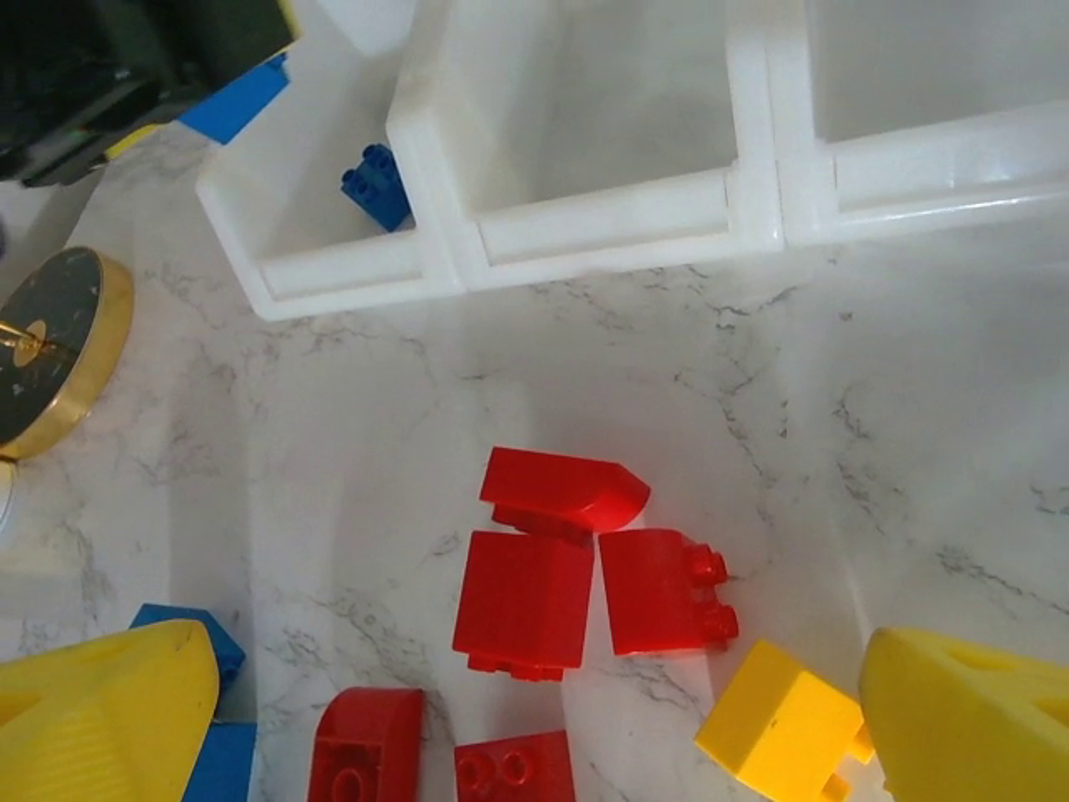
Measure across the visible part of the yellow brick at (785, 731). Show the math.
Actual span ≈ 3.3 cm
Opposite edges: (724, 692), (837, 764)
Span in the image = sqrt((837 - 724)^2 + (764 - 692)^2) = 134 px
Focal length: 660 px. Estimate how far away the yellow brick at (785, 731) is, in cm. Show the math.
Depth = focal length * actual span / span in the image = 660 * 3.3 / 134 = 16.3 cm
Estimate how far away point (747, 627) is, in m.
0.198
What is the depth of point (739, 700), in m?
0.164
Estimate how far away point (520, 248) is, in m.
0.243
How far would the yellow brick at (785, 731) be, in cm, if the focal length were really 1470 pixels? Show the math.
Depth = focal length * actual span / span in the image = 1470 * 3.3 / 134 = 36.2 cm
